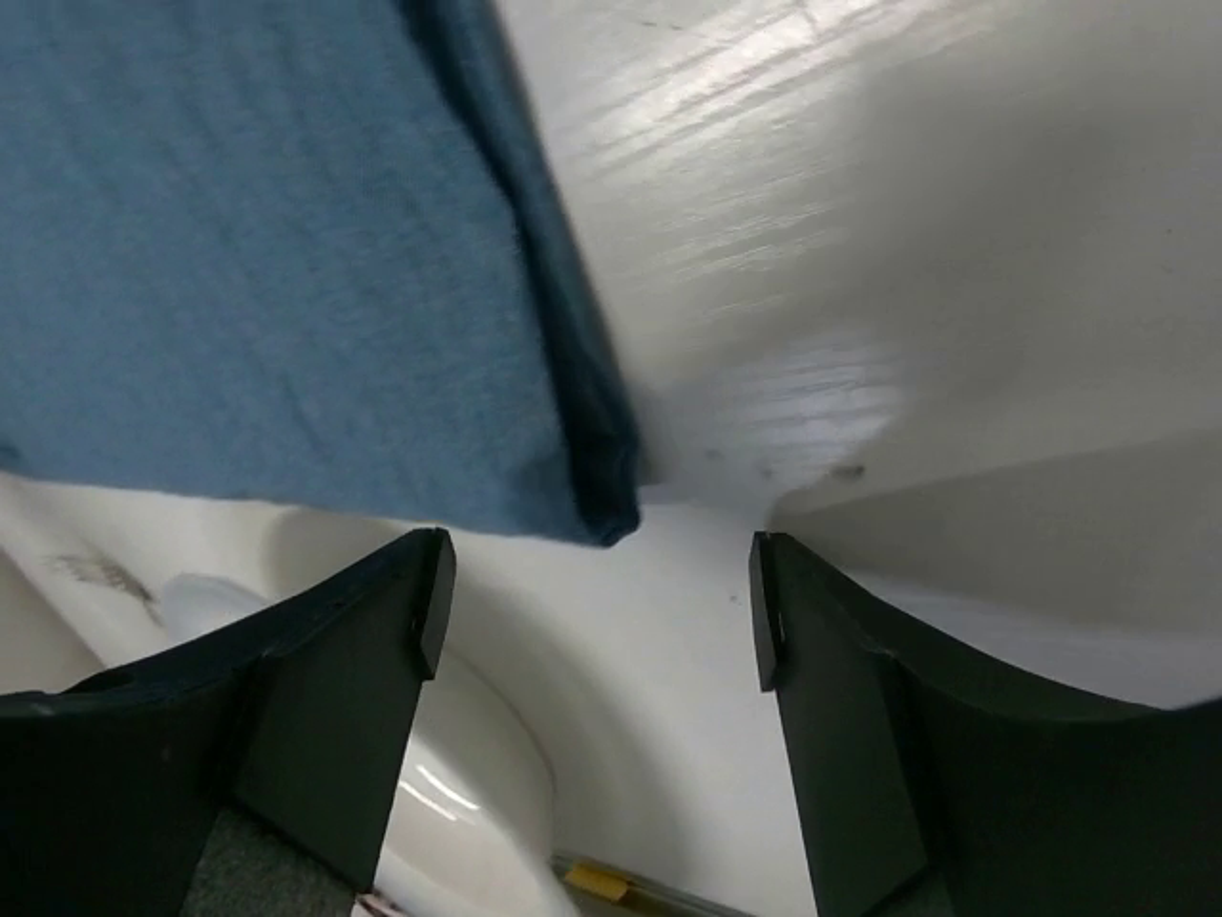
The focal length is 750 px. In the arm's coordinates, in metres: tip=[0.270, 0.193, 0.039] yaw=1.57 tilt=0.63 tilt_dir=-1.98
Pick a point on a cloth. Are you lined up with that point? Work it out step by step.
Cloth: at (294, 281)
Where the gripper would land, going straight down: (619, 528)
Offset right in the picture: about -0.089 m
Offset up in the picture: about 0.034 m
Picture right, in the arm's axes = (cos(yaw), sin(yaw)) = (cos(1.57), sin(1.57)) = (0.001, 1.000)
Picture up, in the arm's axes = (-sin(yaw), cos(yaw)) = (-1.000, 0.001)
Move = offset right * picture right + offset up * picture up = -0.089 * (0.001, 1.000) + 0.034 * (-1.000, 0.001) = (-0.034, -0.089) m
New position = tip + move = (0.270, 0.193) + (-0.034, -0.089) = (0.236, 0.104) m
Distance to move = sqrt((-0.034)^2 + (-0.089)^2) = 0.095 m
Lined up (within 0.02 m)? 0.095 >= 0.02, so no
